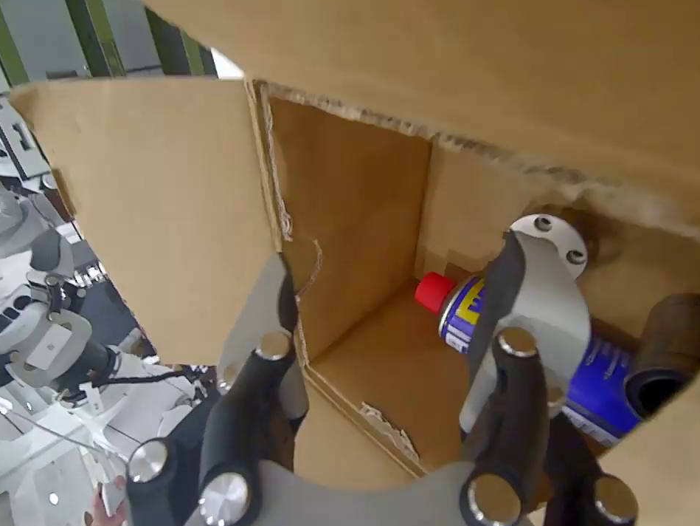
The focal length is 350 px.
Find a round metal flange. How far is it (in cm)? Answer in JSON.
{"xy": [553, 229], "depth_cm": 22.2}
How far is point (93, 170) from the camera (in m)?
0.18
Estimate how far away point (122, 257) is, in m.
0.22
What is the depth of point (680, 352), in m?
0.18
